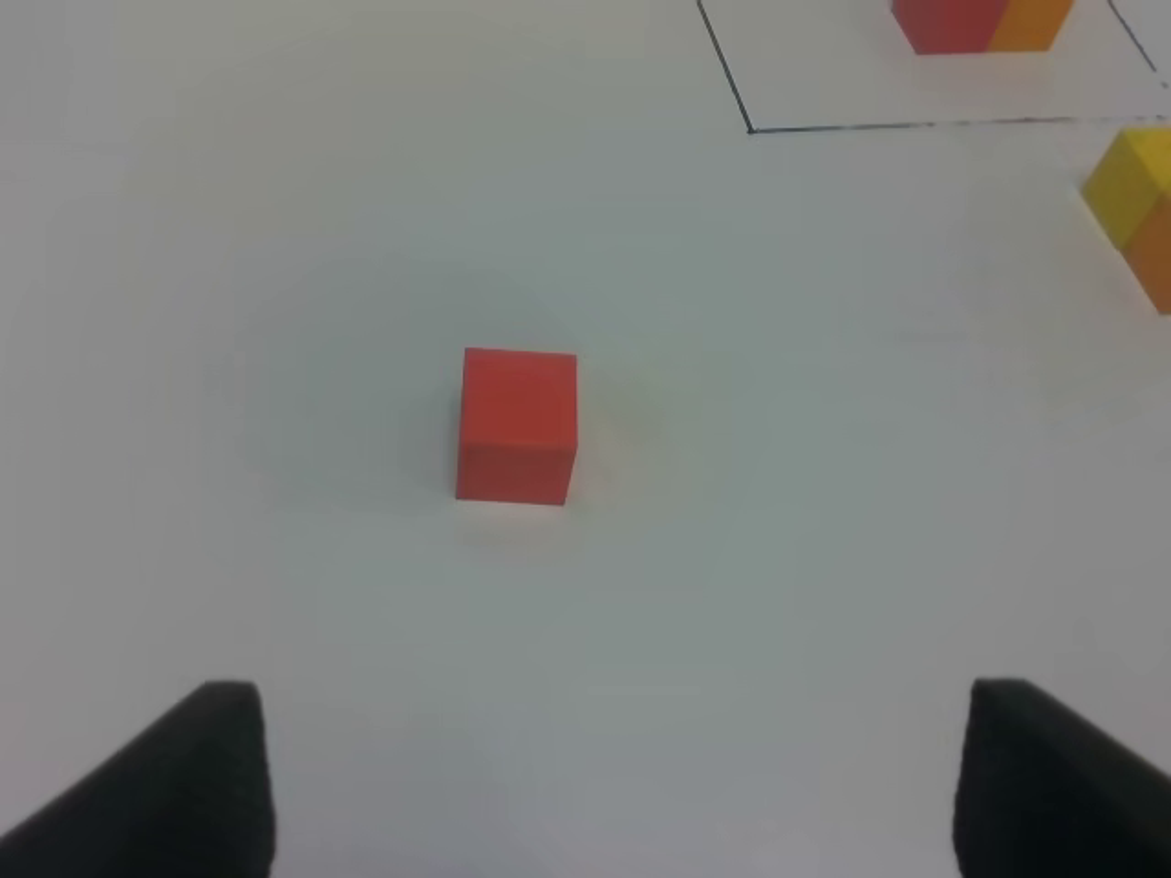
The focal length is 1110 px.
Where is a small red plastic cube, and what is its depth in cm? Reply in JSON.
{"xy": [518, 410], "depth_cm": 37.5}
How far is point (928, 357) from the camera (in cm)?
47.0
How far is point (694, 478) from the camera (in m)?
0.420
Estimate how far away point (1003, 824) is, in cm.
10.6
